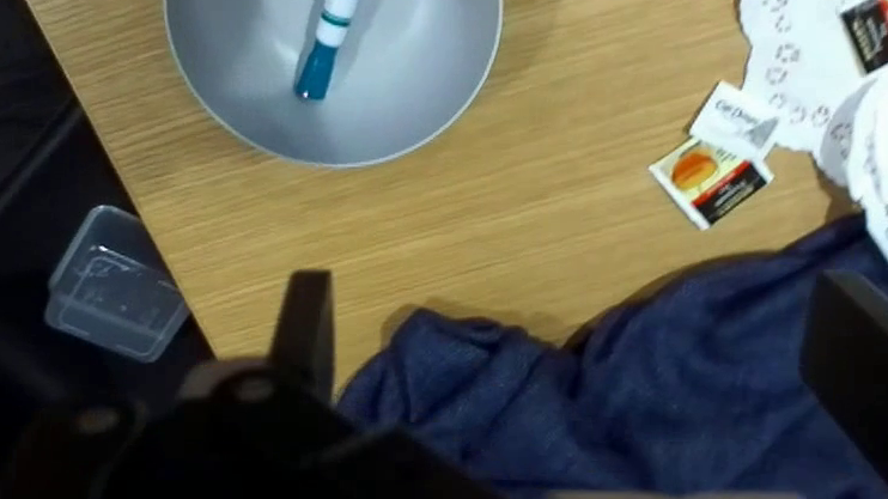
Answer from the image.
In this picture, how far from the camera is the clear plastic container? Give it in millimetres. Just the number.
822

